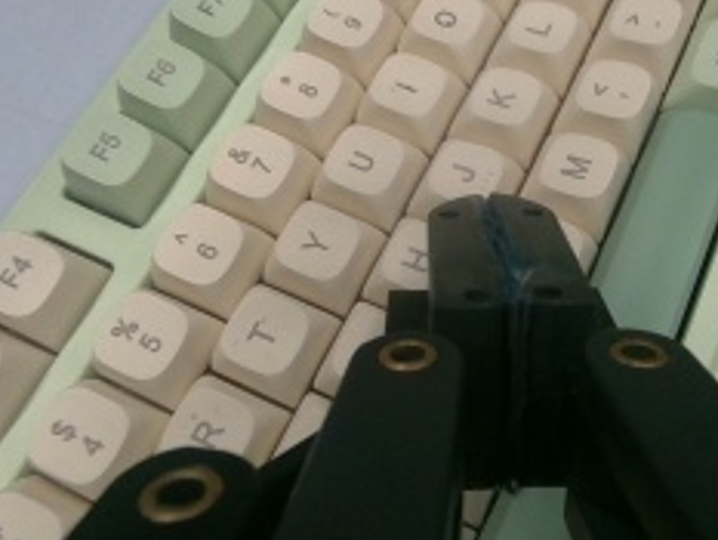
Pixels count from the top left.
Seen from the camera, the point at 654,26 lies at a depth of 13 cm.
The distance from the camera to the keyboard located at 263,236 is 13 cm.
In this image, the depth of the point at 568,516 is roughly 8 cm.
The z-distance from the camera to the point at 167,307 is 12 cm.
